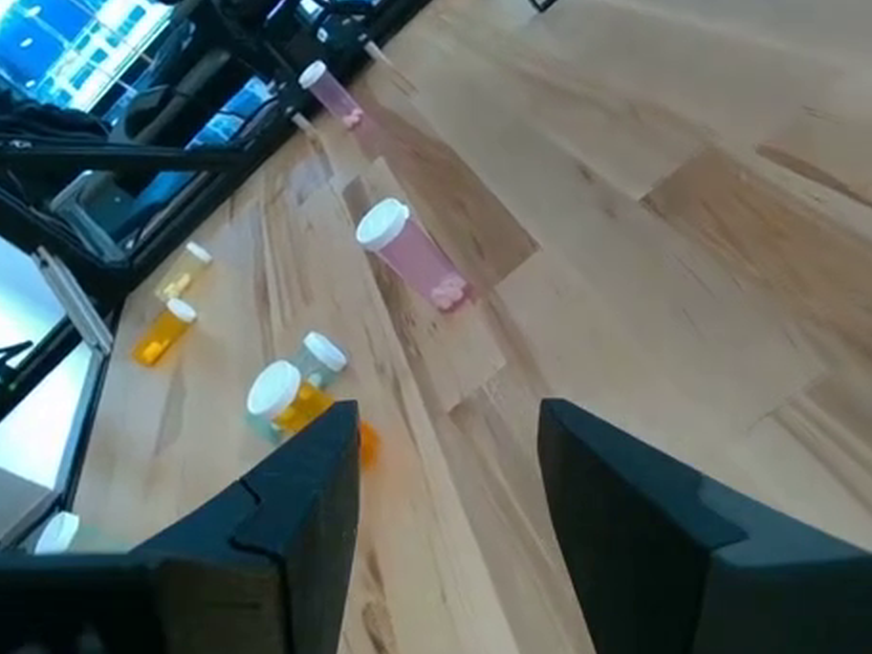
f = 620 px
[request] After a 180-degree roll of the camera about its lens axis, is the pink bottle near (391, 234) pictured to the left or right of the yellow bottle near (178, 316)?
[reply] left
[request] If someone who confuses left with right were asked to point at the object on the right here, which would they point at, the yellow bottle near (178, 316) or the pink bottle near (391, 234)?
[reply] the yellow bottle
